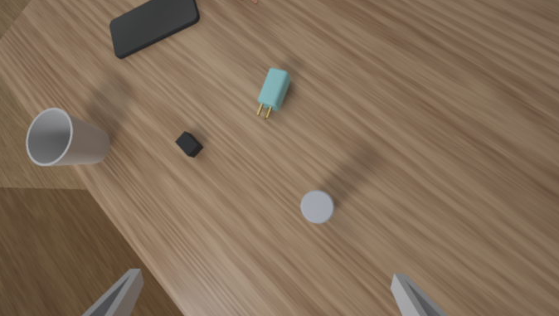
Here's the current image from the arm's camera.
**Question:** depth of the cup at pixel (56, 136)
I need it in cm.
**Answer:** around 38.1 cm

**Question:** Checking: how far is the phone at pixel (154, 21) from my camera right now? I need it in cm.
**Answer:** around 41.6 cm

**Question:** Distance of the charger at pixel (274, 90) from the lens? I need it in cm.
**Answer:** around 34.3 cm

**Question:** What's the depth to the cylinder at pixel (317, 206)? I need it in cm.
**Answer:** around 27.4 cm

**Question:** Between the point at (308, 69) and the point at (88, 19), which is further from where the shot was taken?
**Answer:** the point at (88, 19)

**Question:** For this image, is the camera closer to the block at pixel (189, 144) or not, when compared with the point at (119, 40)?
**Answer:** yes

